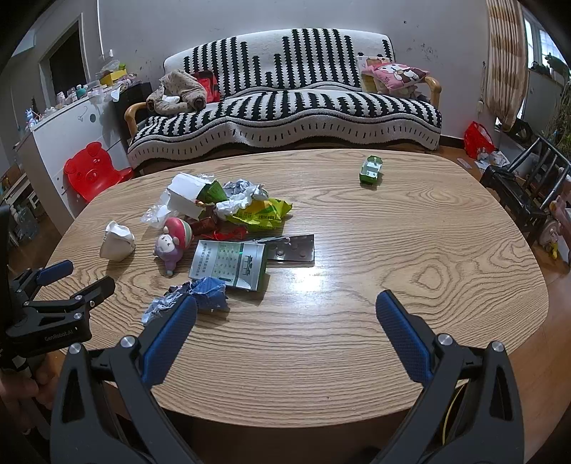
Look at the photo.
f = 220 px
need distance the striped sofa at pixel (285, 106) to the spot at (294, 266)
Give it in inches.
32.1 in.
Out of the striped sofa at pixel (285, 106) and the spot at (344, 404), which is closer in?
The spot at (344, 404).
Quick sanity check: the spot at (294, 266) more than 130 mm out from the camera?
Yes.
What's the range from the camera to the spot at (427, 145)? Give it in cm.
87.2 cm.
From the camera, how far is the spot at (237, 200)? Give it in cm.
30.0 cm.
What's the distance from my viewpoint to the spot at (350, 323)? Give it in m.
0.217 m.
